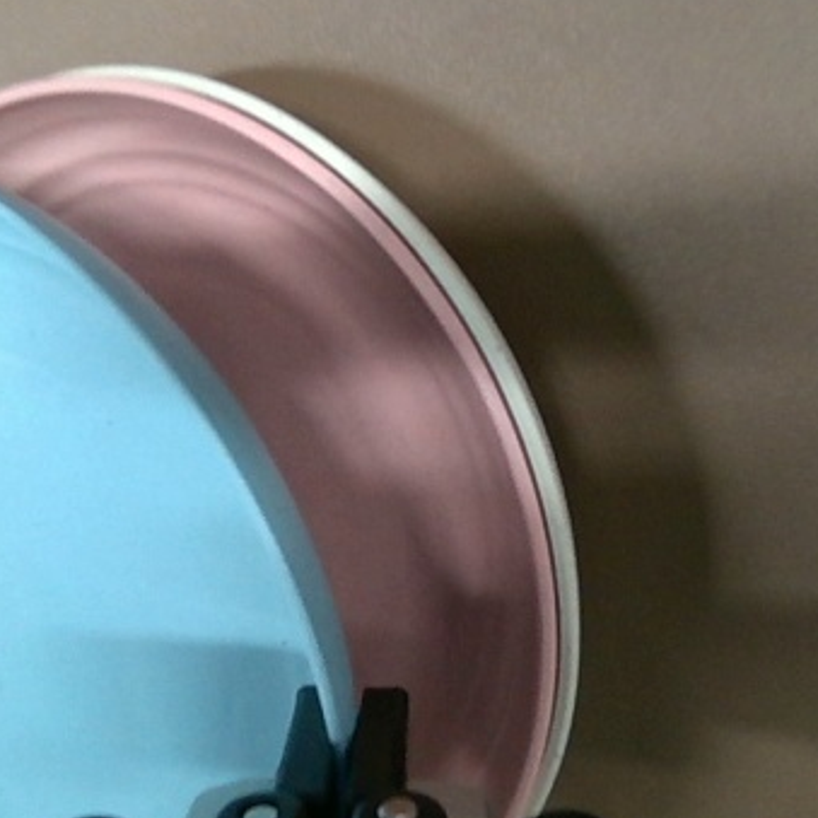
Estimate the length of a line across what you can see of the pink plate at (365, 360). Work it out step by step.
Physical size ≈ 15.6 cm
Edges: (78, 73), (573, 697)
Apparent size = √((573 - 78)² + (697 - 73)²) = 796 px
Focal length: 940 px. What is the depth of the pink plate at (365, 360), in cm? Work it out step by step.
Depth = focal length · physical size / apparent size = 940 · 15.6 / 796 = 18.4 cm
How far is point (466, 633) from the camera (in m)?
0.181
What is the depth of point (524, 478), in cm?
16.5
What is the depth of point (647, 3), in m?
0.156
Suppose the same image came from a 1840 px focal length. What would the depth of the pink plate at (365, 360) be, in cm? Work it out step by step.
Depth = focal length · physical size / apparent size = 1840 · 15.6 / 796 = 36.1 cm
